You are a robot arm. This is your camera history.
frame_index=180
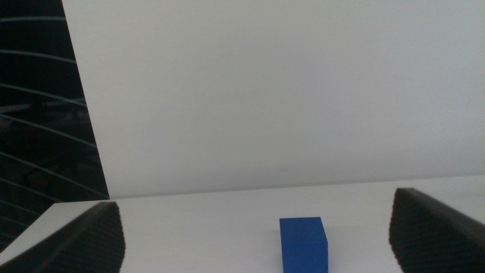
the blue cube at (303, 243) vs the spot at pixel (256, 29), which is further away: spot at pixel (256, 29)
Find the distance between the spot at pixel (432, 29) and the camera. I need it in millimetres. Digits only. 542
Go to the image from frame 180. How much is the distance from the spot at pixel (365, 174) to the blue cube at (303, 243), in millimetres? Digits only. 312
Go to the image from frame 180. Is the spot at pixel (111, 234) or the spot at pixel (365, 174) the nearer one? spot at pixel (111, 234)
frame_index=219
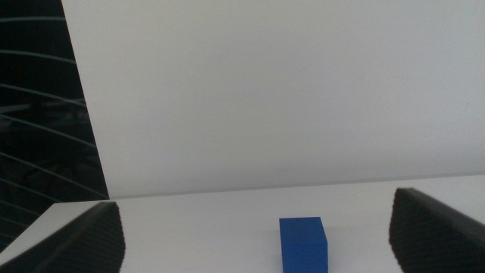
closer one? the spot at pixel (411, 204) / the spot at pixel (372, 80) spot at pixel (411, 204)
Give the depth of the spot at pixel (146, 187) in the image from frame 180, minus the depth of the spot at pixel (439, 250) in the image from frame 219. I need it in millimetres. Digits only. 544
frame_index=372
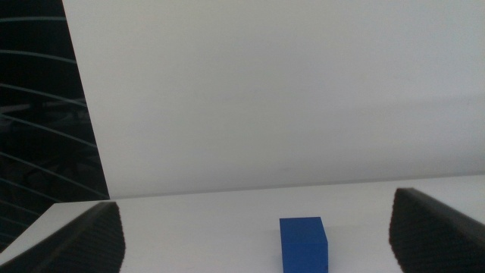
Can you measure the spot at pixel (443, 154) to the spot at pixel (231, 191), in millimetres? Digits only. 382
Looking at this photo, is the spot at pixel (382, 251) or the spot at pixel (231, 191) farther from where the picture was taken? spot at pixel (231, 191)
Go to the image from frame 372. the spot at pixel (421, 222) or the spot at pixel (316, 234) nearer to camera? spot at pixel (421, 222)
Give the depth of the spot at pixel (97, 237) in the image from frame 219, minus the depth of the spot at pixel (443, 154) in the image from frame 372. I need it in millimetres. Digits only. -511
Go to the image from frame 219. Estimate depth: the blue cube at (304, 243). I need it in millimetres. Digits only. 362
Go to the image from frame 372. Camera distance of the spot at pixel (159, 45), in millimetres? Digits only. 552
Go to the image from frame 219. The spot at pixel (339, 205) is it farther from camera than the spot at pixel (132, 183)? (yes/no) No.
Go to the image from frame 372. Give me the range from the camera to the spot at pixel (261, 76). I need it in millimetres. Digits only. 569
